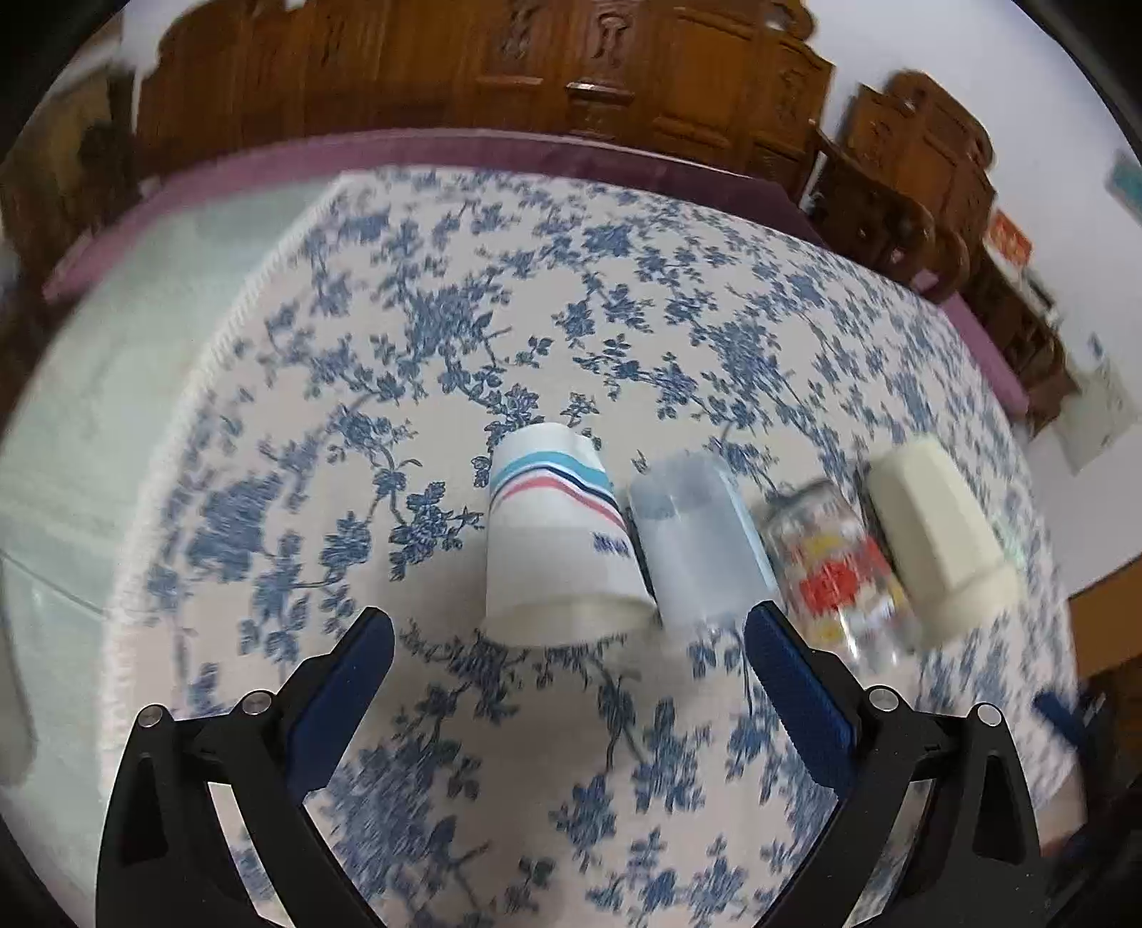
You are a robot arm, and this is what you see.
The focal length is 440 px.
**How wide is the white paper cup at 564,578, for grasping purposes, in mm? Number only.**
56

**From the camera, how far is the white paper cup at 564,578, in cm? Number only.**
15.0

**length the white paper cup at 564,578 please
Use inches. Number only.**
3.9

